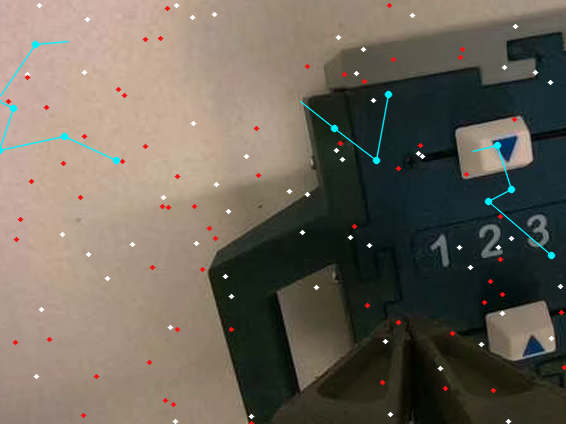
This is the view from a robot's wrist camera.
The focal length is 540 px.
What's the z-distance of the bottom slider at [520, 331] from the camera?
14 centimeters

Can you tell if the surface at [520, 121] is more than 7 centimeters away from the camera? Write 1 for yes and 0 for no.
1

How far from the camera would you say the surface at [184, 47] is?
23 centimeters

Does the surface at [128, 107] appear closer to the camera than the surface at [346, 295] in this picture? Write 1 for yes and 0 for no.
0

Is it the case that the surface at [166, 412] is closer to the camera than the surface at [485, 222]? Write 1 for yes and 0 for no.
0

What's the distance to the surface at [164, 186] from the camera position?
24 centimeters

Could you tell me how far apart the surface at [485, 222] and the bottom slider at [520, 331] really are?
3 centimeters

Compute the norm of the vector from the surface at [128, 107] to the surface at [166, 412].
14 centimeters

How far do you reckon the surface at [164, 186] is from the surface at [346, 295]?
11 centimeters

